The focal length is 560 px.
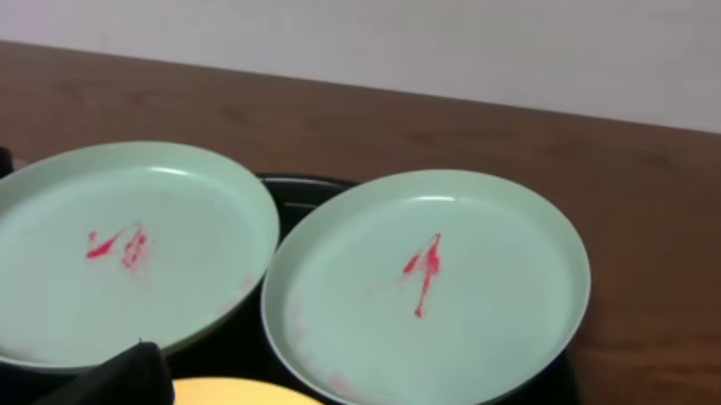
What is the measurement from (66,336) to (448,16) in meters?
0.43

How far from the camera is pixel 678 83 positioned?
0.53 metres

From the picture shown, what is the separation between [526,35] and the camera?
1.801 ft

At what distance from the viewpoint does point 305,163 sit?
1.608 feet

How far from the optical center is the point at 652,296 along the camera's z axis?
1.129 ft

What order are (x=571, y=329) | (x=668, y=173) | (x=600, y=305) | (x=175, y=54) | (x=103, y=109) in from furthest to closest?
(x=175, y=54) > (x=103, y=109) > (x=668, y=173) > (x=600, y=305) > (x=571, y=329)

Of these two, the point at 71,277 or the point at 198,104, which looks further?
the point at 198,104

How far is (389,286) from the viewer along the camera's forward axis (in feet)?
1.08

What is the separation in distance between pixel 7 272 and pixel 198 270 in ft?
0.33

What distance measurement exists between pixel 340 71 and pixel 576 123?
263 millimetres

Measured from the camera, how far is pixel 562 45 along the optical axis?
544mm

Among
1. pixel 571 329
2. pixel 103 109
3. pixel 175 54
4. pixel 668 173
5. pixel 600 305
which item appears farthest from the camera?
pixel 175 54

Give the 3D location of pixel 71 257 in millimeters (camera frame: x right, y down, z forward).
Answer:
(-168, 32, 354)

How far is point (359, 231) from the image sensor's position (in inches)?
14.35

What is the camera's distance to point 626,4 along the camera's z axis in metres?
0.51

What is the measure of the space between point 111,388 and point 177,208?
31.5 centimetres

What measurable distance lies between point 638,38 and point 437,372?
1.371ft

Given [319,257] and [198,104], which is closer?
[319,257]

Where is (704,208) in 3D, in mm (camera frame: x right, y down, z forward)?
(281, 6, 428)

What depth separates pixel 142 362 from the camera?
9.5cm

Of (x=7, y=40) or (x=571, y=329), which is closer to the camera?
(x=571, y=329)

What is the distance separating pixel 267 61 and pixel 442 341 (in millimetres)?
452

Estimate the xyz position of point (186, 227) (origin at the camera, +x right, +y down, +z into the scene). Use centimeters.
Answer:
(-11.0, 1.6, 37.7)
